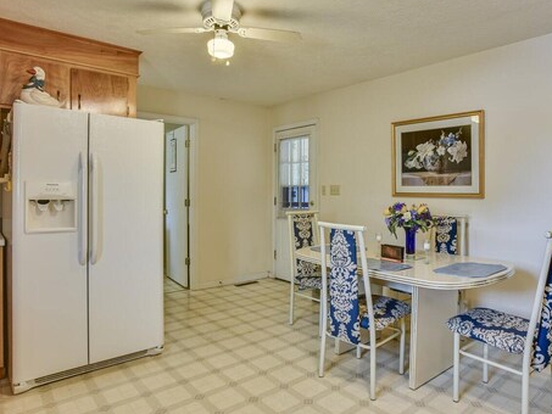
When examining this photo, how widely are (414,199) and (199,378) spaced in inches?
94.1

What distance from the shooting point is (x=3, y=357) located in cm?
275

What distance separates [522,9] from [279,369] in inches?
113

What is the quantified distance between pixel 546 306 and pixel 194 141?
3.99 m

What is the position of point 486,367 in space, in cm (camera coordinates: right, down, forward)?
(136, 103, 245)

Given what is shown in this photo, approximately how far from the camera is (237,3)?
2399 millimetres

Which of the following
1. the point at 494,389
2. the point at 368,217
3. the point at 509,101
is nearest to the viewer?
the point at 494,389

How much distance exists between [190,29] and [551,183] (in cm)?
269

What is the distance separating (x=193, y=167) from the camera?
4.84m

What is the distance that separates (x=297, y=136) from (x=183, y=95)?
1475 mm

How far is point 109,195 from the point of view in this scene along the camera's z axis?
2802 millimetres

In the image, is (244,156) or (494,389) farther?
(244,156)

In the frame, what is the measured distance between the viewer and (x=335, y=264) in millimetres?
2424

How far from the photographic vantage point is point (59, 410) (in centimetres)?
237

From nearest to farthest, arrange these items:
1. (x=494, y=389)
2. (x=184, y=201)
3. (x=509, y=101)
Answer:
(x=494, y=389)
(x=509, y=101)
(x=184, y=201)

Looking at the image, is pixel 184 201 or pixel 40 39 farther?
pixel 184 201

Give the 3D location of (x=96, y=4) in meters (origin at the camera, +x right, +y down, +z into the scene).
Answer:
(-1.11, -1.27, 2.49)

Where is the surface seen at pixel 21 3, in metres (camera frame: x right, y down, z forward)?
(-1.57, -1.27, 2.53)

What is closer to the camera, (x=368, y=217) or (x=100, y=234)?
(x=100, y=234)

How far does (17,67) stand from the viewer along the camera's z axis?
291cm

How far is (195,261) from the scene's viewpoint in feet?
16.0

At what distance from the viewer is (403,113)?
3701 mm

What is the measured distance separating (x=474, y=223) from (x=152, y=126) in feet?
8.82
